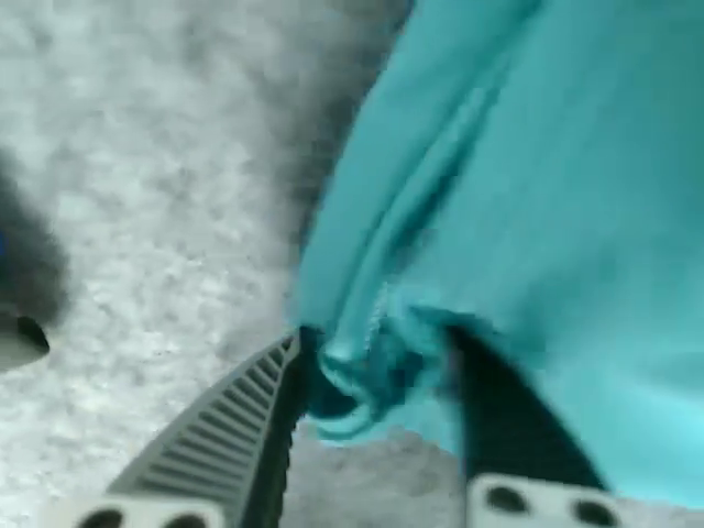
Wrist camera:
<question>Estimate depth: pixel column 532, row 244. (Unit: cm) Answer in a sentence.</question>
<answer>The range from the camera to pixel column 532, row 244 is 10.8 cm.</answer>
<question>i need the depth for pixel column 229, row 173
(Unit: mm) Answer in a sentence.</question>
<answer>Relative to the camera, pixel column 229, row 173 sits at a depth of 98 mm.</answer>
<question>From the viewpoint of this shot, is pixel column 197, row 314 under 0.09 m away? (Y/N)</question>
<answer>N.</answer>
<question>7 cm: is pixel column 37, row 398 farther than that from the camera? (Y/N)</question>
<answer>Y.</answer>
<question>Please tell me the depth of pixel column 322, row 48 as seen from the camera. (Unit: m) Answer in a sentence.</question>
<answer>Pixel column 322, row 48 appears at a camera distance of 0.082 m.</answer>
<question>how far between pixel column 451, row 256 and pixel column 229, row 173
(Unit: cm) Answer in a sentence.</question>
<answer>The vector from pixel column 451, row 256 to pixel column 229, row 173 has a length of 5.1 cm.</answer>
